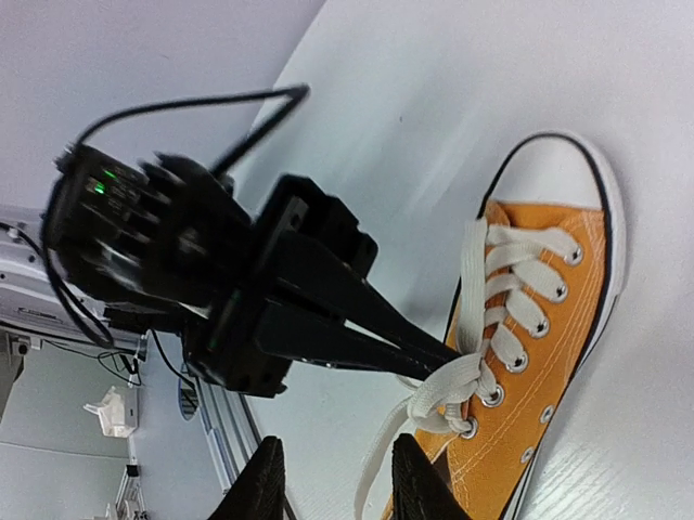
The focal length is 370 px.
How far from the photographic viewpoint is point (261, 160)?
0.509 metres

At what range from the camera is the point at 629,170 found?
15.5cm

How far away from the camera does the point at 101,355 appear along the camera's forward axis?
69.6cm

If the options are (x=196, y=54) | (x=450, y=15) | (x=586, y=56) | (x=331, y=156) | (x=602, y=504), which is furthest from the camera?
(x=196, y=54)

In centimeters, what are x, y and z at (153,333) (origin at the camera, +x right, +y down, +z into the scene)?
(-38.1, 14.8, 69.3)

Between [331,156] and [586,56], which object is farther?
[331,156]

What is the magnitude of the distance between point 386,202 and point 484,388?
18.9 cm

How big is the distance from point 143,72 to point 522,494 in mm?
658

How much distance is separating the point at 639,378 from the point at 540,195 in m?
0.102

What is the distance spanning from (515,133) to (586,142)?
0.077 metres

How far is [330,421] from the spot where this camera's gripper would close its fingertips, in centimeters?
20.7

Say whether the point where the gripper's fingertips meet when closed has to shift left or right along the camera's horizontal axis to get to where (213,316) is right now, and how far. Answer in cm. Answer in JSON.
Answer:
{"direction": "left", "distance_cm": 5.7}

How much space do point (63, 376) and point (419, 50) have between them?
1695mm

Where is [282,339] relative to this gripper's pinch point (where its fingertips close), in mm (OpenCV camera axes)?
(-24, -21, 45)

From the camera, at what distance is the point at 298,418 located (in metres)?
0.316

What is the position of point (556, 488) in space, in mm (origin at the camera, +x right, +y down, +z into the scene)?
(112, 117, 146)

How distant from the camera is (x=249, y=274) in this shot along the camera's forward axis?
0.155 meters

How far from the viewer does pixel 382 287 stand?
27.8 centimetres

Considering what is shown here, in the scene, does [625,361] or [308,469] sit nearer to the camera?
[625,361]

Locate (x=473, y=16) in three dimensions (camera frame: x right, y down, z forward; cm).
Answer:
(11.7, -21.3, 26.4)

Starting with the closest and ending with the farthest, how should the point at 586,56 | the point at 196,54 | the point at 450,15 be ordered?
the point at 586,56 < the point at 450,15 < the point at 196,54

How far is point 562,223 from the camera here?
140 mm

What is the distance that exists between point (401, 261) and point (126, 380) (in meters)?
0.755

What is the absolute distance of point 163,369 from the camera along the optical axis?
61.1 centimetres

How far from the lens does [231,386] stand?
142 millimetres

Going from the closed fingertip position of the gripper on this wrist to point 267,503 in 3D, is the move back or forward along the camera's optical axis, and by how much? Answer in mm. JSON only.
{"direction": "back", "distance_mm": 23}

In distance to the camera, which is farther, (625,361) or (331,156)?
(331,156)
